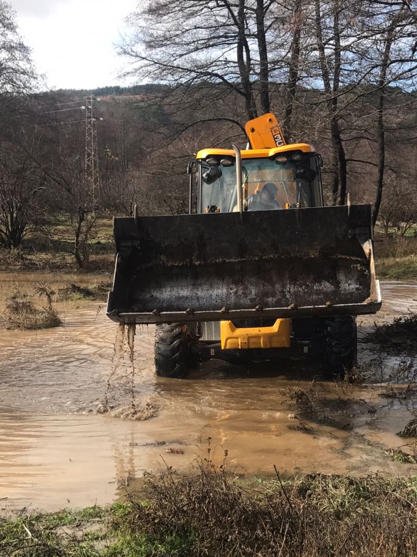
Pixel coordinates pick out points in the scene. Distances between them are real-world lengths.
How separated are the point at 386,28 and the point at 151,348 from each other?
18.8 feet

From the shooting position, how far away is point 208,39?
72.9 feet

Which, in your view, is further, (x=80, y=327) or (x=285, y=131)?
(x=285, y=131)

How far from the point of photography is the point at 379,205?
26739mm

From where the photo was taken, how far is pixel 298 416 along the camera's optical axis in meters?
6.65

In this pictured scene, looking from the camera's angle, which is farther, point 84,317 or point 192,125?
point 192,125

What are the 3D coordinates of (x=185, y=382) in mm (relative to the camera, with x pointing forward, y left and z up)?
(8138, 285, -1290)

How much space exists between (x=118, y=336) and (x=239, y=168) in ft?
12.9

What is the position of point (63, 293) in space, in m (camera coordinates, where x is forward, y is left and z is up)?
(16.23, 3.52, -0.38)

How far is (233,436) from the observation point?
245 inches

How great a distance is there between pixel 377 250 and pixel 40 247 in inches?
515

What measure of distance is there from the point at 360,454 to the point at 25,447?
120 inches

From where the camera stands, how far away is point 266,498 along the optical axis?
13.8 ft

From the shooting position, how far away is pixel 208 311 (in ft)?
21.3

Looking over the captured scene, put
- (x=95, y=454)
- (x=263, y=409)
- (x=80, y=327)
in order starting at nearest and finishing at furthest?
(x=95, y=454), (x=263, y=409), (x=80, y=327)

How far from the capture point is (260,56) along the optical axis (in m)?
22.5

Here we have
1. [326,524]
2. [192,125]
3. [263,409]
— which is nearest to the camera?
[326,524]

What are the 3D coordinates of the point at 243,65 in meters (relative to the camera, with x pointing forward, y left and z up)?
(22.28, -1.18, 6.97)

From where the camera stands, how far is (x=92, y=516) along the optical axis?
4.52 meters

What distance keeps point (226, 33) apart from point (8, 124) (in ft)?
33.9

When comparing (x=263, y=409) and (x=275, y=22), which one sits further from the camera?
(x=275, y=22)

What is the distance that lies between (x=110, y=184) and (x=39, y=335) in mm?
15387

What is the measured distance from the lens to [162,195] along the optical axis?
25.3 metres
